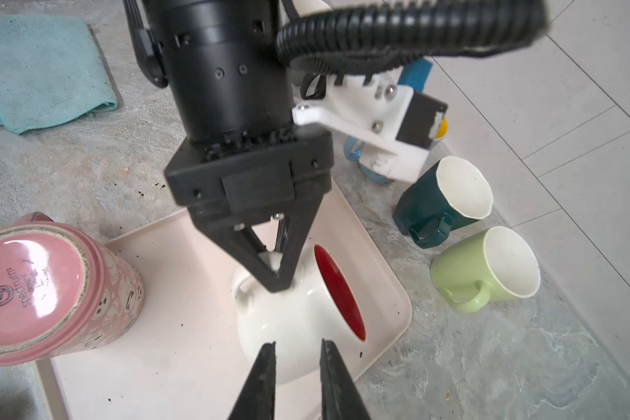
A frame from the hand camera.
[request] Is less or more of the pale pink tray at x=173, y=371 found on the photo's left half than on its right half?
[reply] More.
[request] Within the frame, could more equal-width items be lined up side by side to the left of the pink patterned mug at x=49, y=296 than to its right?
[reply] No.
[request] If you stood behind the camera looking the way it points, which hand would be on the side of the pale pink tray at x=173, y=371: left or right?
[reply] Left.
